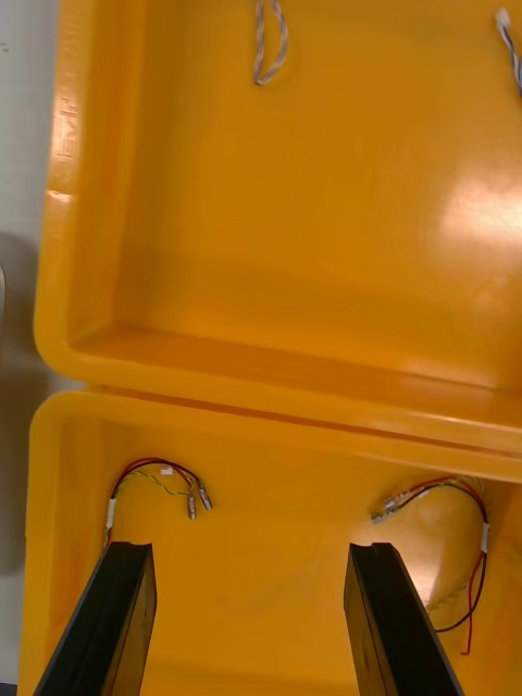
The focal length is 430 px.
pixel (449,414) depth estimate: 24 cm
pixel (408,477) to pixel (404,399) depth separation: 6 cm
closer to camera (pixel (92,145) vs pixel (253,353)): pixel (92,145)
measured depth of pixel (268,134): 26 cm
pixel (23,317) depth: 28 cm
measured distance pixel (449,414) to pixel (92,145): 23 cm
